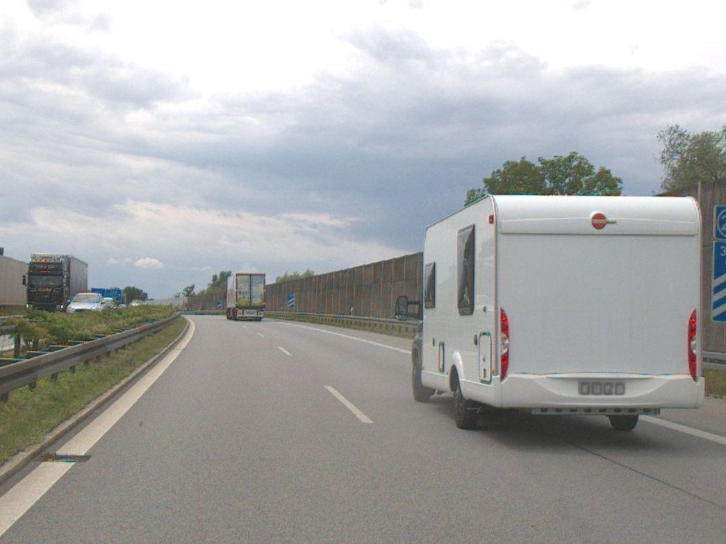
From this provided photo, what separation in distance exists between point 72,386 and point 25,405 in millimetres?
2409

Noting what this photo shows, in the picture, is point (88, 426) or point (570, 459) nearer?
point (570, 459)

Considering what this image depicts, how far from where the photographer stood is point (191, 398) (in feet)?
56.0

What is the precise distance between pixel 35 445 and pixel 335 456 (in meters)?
2.97

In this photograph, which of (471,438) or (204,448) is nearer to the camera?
(204,448)

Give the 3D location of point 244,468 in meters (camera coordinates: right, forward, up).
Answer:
(-1.07, 10.12, -1.71)

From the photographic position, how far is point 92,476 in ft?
31.1

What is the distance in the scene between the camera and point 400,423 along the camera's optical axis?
14.1 metres

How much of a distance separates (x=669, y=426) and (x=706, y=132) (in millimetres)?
56435

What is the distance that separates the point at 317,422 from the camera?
46.0 feet

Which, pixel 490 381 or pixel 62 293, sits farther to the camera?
pixel 62 293

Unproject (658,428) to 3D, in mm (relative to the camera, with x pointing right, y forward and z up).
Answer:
(3357, 13073, -1709)

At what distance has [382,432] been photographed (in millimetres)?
13196

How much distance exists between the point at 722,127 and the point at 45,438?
61552 mm

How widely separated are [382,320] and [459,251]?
47161 millimetres

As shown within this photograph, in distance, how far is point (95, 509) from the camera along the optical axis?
26.3 feet

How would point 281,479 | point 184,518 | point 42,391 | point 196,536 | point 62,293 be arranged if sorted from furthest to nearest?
1. point 62,293
2. point 42,391
3. point 281,479
4. point 184,518
5. point 196,536

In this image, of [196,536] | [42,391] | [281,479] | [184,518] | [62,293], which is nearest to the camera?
[196,536]

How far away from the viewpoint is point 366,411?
15.6 metres

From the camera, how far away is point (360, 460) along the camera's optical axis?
10.8 meters

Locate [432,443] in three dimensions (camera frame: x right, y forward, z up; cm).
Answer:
(74, 1223, -177)

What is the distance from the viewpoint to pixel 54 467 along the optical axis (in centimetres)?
989

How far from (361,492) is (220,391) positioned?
32.5 ft
